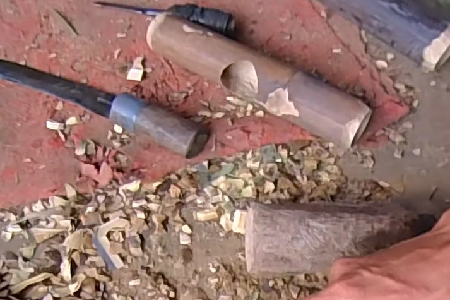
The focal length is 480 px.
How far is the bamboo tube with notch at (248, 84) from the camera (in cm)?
56.2
